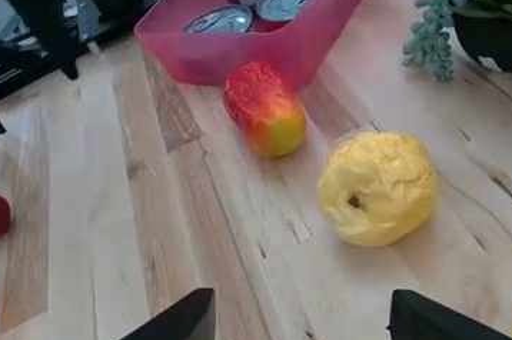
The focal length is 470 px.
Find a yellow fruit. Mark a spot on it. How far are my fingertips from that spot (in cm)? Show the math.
Where the fingertips would meet: at (304, 309), depth ≈ 10.9 cm
Yellow fruit: at (378, 187), depth ≈ 26.4 cm
Forward = object depth − fingertip depth = 26.4 − 10.9 = 15.5 cm
Right of the fingertips ≈ 5.7 cm
Down from the fingertips ≈ -4.3 cm
Total distance = √(forward² + right² + down²) = √(15.5² + 5.7² + (-4.3)²) = 17.1 cm
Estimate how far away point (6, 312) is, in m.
0.39
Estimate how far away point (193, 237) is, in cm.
36.7
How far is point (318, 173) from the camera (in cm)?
36.1
